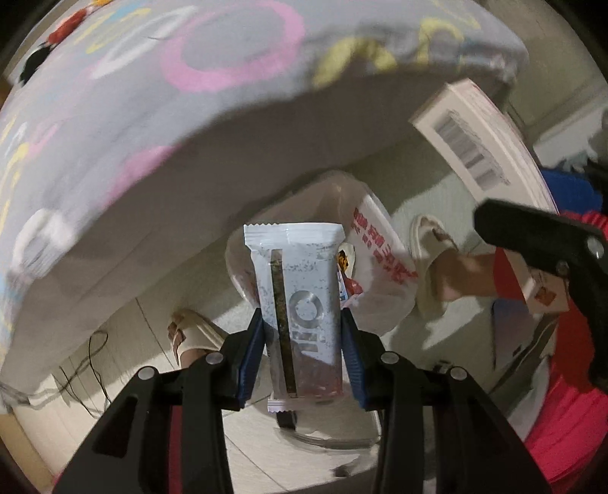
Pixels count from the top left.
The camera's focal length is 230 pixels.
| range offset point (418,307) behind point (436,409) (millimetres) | 461 |
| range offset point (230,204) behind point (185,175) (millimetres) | 120 |
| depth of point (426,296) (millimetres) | 495 |
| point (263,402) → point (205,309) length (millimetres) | 272 |
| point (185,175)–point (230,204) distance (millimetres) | 120 |
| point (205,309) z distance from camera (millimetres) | 508 |
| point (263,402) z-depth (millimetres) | 489 |
